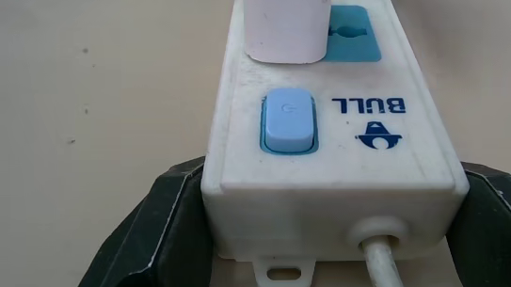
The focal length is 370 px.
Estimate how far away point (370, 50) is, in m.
0.10
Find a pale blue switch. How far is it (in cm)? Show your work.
Location: (289, 110)
Edge pixels: (264, 120), (313, 120)
Size in the image = 313 - 264 = 49 px
True size: about 1.0 cm
Depth = focal length * true size / size in the image = 370 * 1.0 / 49 = 7.6 cm
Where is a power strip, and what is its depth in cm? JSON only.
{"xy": [331, 154], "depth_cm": 7.8}
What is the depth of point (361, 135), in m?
0.08
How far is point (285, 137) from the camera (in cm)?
7.6
